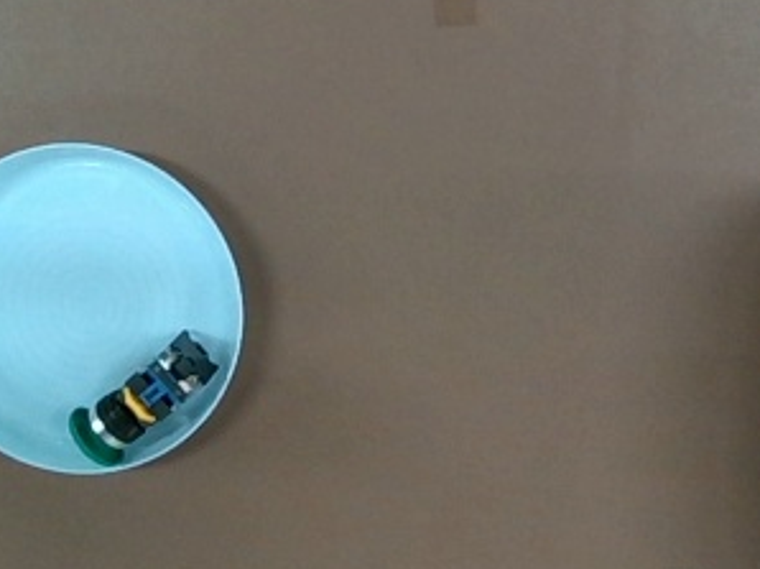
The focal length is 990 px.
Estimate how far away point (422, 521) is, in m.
0.569
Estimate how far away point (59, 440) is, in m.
0.564
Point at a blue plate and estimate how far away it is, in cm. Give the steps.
Location: (65, 264)
Endpoints: (79, 144), (79, 473)
Apparent span = 473 - 144 = 329 px
Actual span: about 18.4 cm
Depth = focal length * actual span / apparent span = 990 * 18.4 / 329 = 55.4 cm
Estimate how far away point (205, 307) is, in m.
0.556
